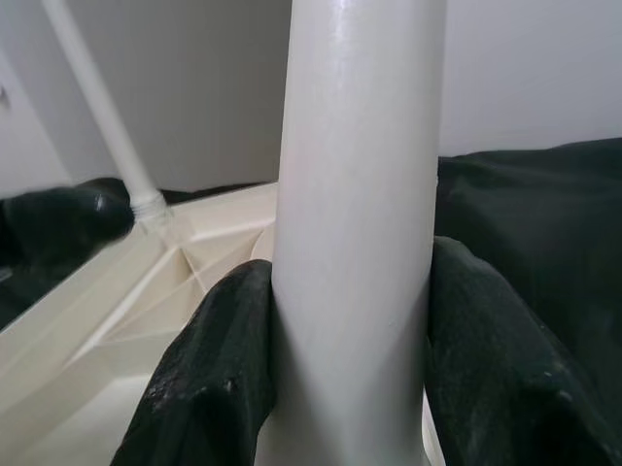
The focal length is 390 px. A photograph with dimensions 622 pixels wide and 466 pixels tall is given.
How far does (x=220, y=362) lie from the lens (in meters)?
0.062

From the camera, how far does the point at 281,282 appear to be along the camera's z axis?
0.076m

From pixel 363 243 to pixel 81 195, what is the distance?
0.113 meters

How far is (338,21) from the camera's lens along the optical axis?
0.073 m

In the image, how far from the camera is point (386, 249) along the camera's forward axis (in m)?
0.073

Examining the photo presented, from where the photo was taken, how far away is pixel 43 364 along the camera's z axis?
10.81 inches

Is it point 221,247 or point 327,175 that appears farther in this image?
point 221,247

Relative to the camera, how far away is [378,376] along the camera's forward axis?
74mm

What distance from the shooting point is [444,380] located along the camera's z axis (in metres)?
0.068

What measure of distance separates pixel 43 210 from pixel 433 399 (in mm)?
148

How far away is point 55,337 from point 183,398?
30.8 centimetres

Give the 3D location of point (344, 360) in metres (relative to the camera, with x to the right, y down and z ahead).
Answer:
(0.006, 0.025, 0.073)

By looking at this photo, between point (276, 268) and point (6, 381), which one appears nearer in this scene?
point (276, 268)

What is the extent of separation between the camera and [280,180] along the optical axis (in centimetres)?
8.2

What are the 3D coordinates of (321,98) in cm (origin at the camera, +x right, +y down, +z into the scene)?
(0.2, -2.5, 7.5)

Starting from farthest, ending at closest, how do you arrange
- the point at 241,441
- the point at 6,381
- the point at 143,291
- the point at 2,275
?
1. the point at 143,291
2. the point at 6,381
3. the point at 2,275
4. the point at 241,441

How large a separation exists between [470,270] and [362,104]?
0.117 ft

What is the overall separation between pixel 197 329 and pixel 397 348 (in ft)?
0.121

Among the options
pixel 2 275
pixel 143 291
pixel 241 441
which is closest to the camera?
pixel 241 441

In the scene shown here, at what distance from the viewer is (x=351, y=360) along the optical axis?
0.073m

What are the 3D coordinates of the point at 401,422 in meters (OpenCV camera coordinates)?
(0.017, 0.037, 0.074)

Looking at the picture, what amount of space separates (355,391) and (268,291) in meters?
0.025

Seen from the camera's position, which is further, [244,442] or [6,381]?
[6,381]
